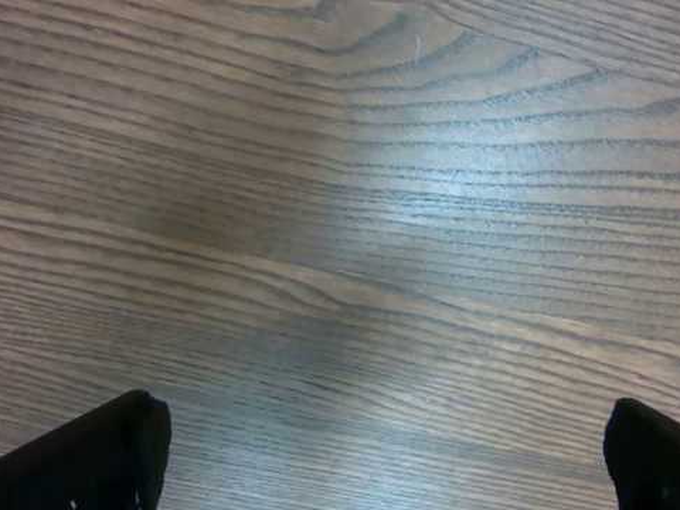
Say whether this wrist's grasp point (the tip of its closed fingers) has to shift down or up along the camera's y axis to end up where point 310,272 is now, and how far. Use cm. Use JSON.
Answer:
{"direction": "up", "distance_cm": 2.6}

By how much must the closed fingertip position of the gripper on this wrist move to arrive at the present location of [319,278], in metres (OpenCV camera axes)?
(-0.017, -0.023, 0.126)

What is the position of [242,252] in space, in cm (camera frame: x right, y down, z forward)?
(-4.5, -0.1, 22.0)

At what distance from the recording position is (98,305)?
0.739 feet

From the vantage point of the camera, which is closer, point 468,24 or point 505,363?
point 468,24

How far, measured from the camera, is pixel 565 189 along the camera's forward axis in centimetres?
21.2

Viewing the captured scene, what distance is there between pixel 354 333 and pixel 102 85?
15.9 centimetres

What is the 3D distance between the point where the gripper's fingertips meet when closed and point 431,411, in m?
0.147

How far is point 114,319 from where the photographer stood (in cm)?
22.6

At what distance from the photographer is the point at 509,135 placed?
20.9 cm

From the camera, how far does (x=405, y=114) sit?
0.688 feet

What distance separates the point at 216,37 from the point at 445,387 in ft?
0.641

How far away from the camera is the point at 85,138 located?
215 millimetres

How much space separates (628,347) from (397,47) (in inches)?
7.37

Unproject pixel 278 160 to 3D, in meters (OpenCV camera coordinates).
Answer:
(-0.028, -0.043, 0.214)

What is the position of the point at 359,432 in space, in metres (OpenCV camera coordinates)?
(0.010, 0.090, 0.231)

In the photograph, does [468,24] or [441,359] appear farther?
[441,359]

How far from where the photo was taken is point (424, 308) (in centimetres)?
22.2

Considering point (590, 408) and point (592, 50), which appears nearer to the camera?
point (592, 50)

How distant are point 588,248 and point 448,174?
7.9 cm

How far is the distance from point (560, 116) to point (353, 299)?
0.131 metres

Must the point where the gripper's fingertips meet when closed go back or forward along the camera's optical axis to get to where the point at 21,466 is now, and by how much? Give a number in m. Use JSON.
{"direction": "back", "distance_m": 0.028}

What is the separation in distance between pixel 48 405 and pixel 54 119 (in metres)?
0.134

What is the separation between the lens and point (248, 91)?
0.689ft

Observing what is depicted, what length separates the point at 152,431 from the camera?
9.9 cm
